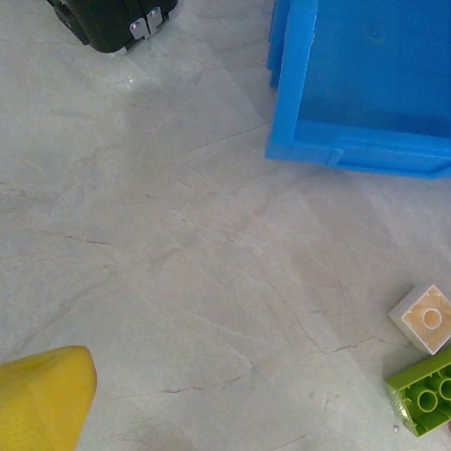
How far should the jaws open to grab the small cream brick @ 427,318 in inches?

approx. 1.4 inches

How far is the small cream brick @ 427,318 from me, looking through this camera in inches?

approx. 9.2 inches

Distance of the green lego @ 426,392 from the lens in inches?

approx. 8.9 inches

